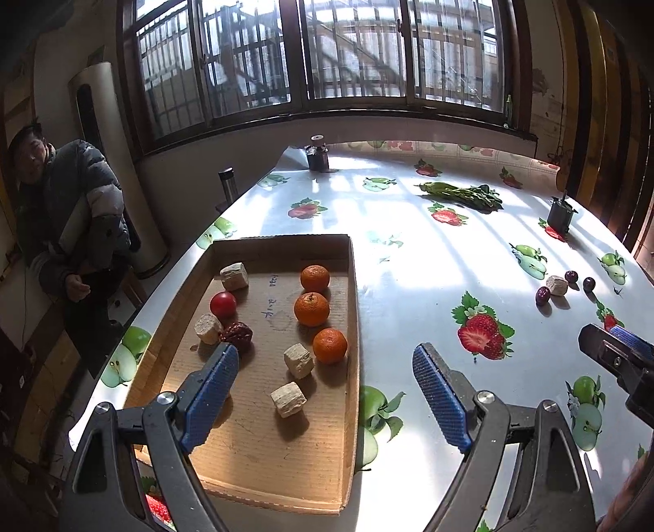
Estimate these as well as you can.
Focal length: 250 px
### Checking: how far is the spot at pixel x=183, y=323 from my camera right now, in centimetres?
26.4

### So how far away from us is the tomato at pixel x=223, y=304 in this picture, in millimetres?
261

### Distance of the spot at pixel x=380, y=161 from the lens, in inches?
25.7

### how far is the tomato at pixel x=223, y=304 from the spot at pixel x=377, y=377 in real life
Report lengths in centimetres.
17.7

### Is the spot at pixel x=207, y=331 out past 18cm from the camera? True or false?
true

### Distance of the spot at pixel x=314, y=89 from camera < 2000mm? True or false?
true

